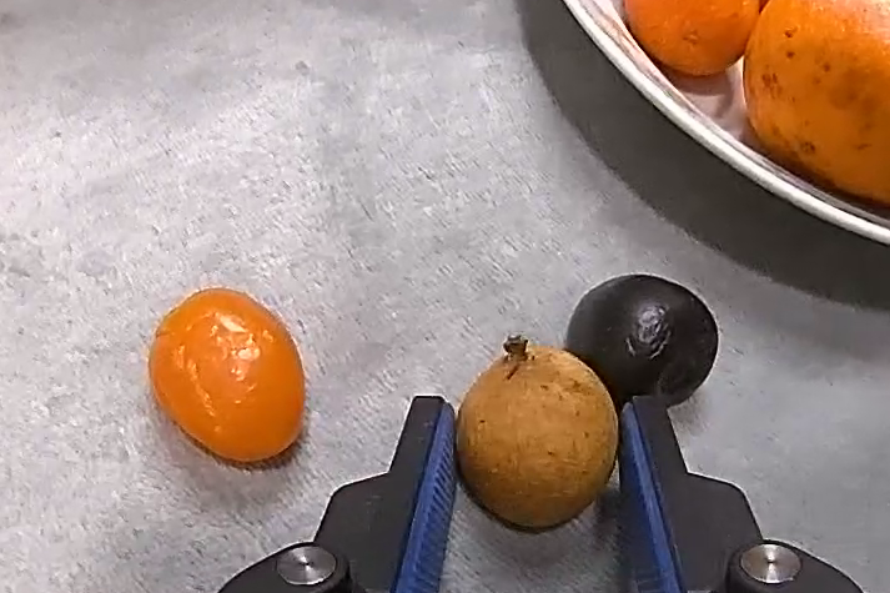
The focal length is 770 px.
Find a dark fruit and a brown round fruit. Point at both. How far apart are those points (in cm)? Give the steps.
Dark fruit: pixel (647, 336), depth ≈ 13.0 cm
Brown round fruit: pixel (536, 420), depth ≈ 11.1 cm
Offset in the image plane ≈ 2.1 cm
Depth offset = 13.0 − 11.1 = 1.9 cm
Straight-line distance = √(offset in the image plane² + depth offset²) = √(2.1² + 1.9²) = 2.8 cm
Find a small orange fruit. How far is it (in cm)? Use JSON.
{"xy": [224, 352], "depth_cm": 10.5}
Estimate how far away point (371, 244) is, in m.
0.14
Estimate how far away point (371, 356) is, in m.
0.13
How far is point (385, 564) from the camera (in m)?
0.08
